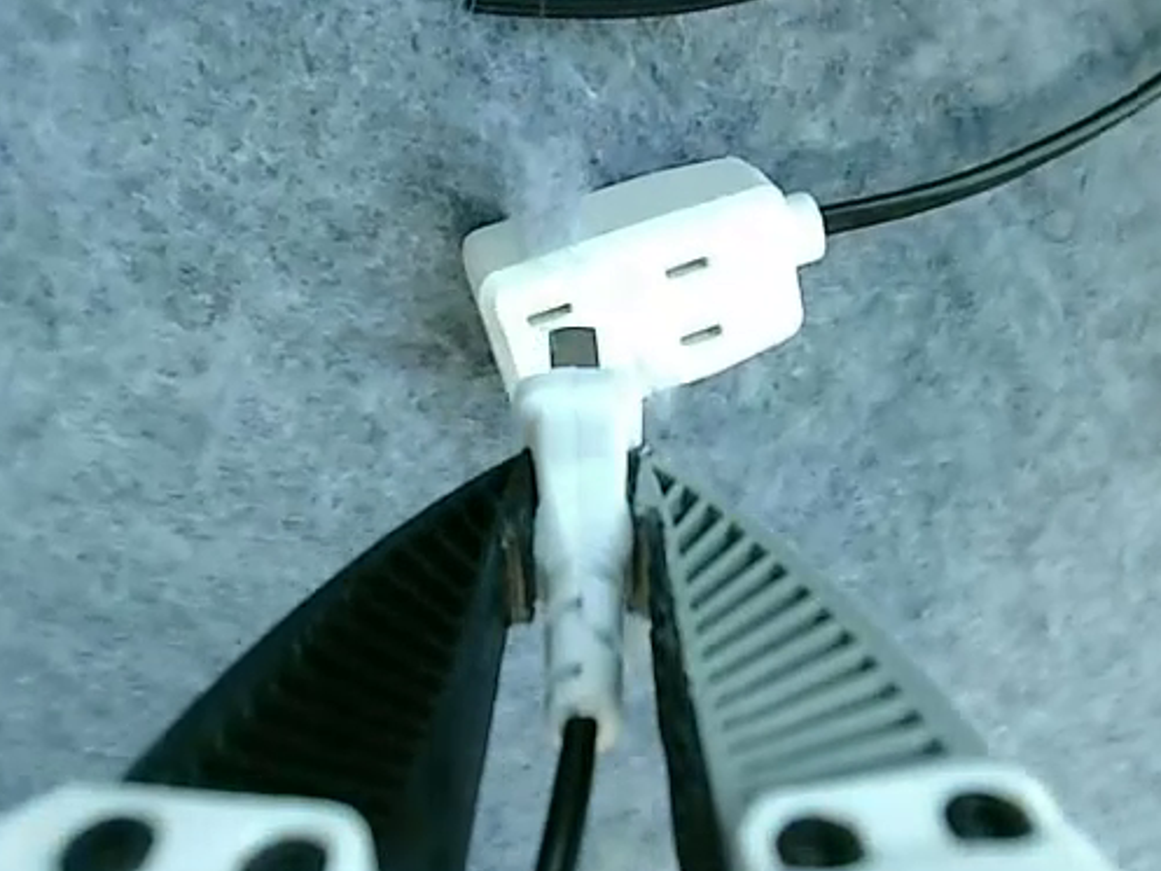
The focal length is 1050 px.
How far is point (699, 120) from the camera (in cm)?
17.3
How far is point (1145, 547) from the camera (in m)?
0.240
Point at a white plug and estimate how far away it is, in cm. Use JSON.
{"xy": [678, 262], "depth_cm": 16.0}
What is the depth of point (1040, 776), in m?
0.263
